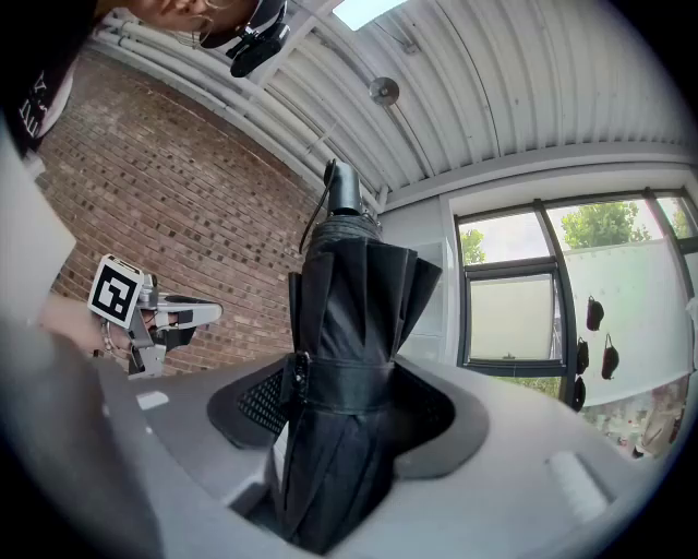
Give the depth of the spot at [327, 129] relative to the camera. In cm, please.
roughly 118.7cm
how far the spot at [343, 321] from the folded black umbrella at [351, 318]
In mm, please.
roughly 5mm
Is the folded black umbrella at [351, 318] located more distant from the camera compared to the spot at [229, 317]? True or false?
false
